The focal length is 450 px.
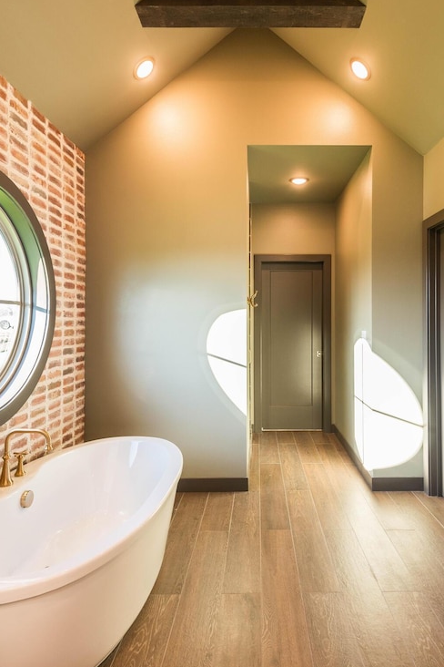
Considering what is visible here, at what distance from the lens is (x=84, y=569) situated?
139 cm

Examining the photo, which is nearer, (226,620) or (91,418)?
(226,620)

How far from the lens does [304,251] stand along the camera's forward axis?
5017mm

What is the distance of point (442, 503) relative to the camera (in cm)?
316

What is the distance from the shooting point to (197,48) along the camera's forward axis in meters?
3.21

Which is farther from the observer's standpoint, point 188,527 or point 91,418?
point 91,418

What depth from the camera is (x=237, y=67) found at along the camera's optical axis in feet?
11.1

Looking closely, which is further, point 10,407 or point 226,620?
point 10,407

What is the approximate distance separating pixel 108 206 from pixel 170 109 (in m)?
0.87

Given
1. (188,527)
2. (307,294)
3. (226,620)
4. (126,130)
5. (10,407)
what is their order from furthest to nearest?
1. (307,294)
2. (126,130)
3. (188,527)
4. (10,407)
5. (226,620)

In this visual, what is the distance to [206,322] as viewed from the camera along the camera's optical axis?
340cm

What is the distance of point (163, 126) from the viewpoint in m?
3.38

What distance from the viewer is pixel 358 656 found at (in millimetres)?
1720

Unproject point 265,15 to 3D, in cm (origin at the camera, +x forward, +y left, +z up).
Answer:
(253, -25, 181)

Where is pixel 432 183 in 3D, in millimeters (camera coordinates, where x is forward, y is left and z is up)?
(3233, -1535, 1091)

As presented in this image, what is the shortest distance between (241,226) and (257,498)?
2023 mm

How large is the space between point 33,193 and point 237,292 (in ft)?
5.04

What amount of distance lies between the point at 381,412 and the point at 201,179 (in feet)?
7.36

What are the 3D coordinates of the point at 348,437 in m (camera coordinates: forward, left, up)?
(4.27, -1.22, -1.00)

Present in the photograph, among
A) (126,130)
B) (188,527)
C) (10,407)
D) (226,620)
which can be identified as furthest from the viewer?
(126,130)

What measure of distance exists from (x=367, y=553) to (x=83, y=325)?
2434 mm

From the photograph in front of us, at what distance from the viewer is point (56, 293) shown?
9.66 ft

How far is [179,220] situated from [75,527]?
2.18 meters
